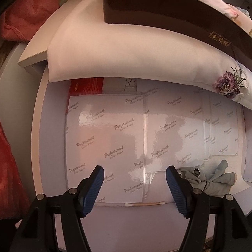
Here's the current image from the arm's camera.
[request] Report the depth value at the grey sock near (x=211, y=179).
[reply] approx. 19.5 cm
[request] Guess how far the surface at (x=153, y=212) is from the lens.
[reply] approx. 17.5 cm
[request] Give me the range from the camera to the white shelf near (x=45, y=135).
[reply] approx. 14.6 cm
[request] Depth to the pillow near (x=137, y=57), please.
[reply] approx. 10.7 cm
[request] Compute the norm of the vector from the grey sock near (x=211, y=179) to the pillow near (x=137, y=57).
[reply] approx. 27.2 cm
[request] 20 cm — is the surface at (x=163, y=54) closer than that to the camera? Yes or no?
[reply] yes
